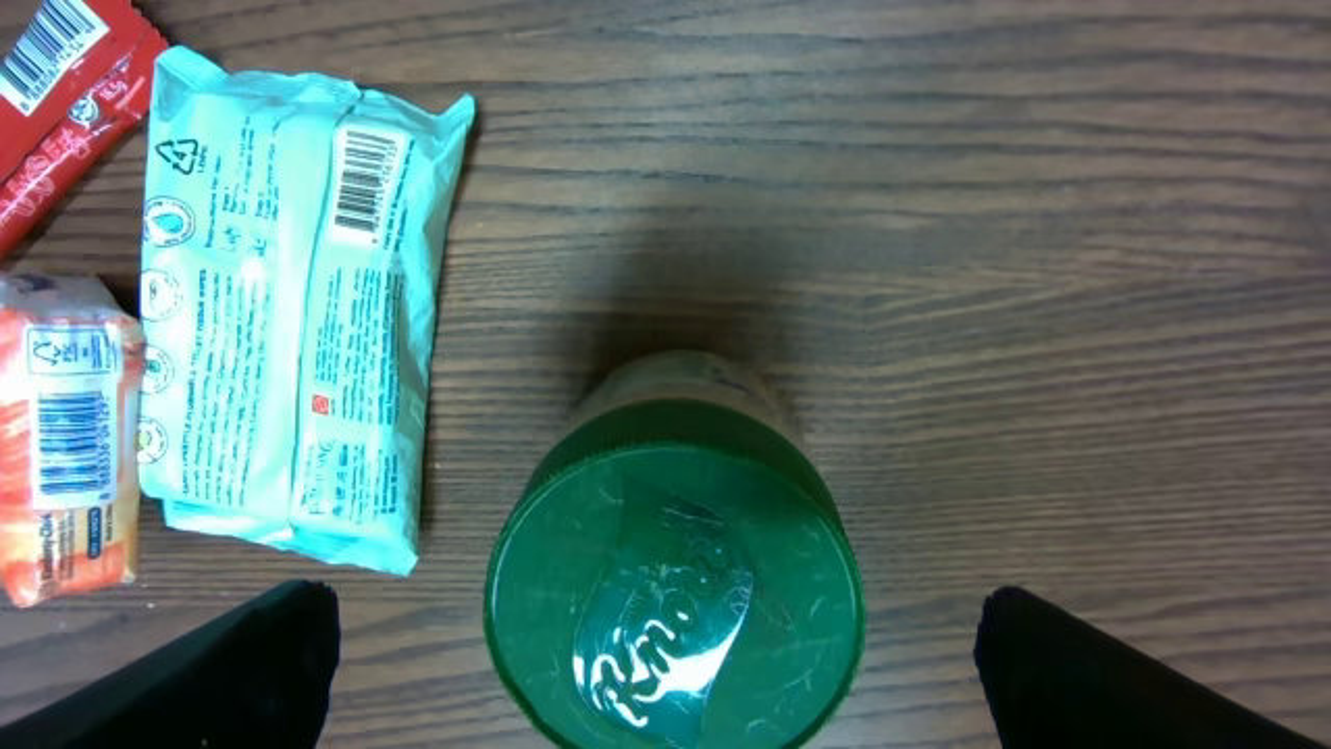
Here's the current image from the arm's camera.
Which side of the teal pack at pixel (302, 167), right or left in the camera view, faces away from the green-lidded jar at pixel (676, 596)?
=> left
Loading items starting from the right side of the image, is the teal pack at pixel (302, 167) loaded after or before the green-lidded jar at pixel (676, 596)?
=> after
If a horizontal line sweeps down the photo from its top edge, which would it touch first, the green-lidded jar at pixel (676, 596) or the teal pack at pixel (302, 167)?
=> the teal pack
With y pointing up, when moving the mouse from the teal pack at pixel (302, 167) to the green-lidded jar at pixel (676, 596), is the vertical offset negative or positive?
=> negative
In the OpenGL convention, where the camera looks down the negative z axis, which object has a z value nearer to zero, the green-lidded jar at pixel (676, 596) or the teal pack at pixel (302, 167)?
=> the green-lidded jar
